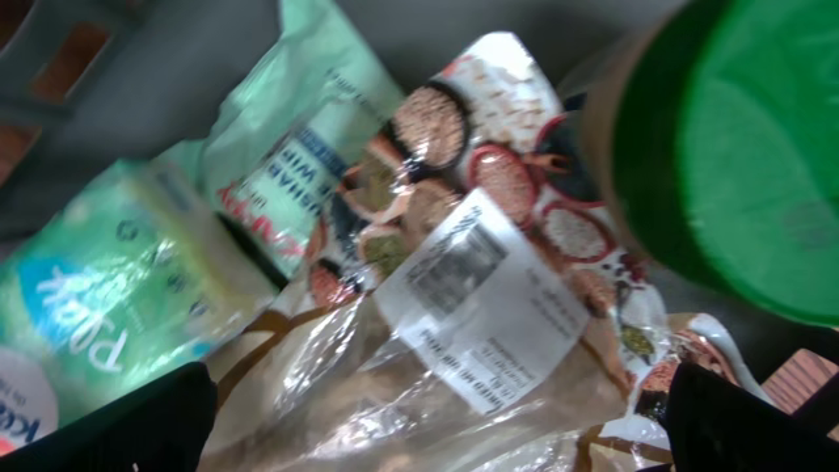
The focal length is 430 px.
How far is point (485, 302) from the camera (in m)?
0.106
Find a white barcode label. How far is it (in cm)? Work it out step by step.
Location: (485, 312)
Edge pixels: (428, 366), (538, 256)
Span in pixels = sqrt((538 - 428)^2 + (366 - 256)^2) = 156 px
Physical span: about 4.0 cm
Depth = focal length * physical span / span in pixels = 430 * 4.0 / 156 = 11.0 cm
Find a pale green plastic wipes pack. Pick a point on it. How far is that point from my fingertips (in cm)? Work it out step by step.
Where the fingertips would meet: at (417, 387), depth: about 9.5 cm
Pale green plastic wipes pack: at (316, 98), depth: about 12.2 cm
Forward = object depth - fingertip depth = 12.2 - 9.5 = 2.7 cm
Right of the fingertips: about -2.9 cm
Down from the fingertips: about -7.3 cm
Straight-line distance = sqrt(forward^2 + right^2 + down^2) = sqrt(2.7^2 + (-2.9)^2 + (-7.3)^2) = 8.3 cm
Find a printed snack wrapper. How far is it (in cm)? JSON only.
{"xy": [500, 342], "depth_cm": 10.8}
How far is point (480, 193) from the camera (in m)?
0.100
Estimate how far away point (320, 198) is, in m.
0.123
